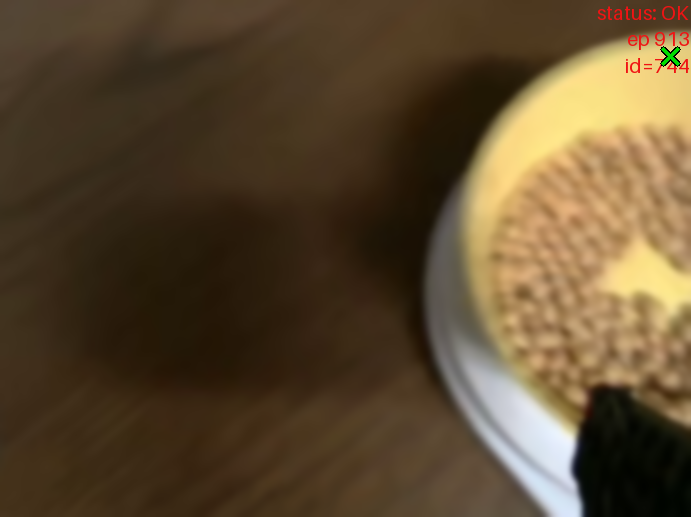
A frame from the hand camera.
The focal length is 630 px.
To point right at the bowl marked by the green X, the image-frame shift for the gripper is up.
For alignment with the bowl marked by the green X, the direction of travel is right.
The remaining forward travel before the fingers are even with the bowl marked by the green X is 112 mm.
